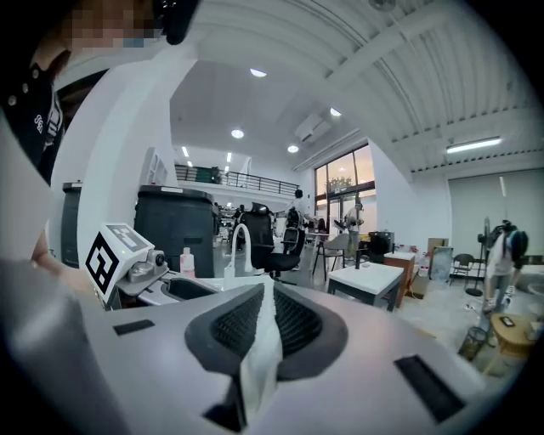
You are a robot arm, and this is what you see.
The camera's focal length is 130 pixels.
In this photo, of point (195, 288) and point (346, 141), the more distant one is point (346, 141).
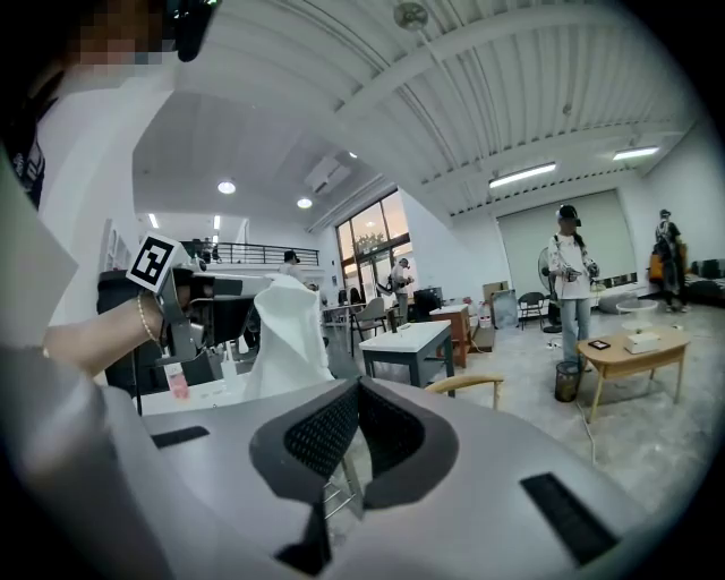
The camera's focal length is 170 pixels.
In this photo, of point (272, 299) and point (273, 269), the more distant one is point (273, 269).
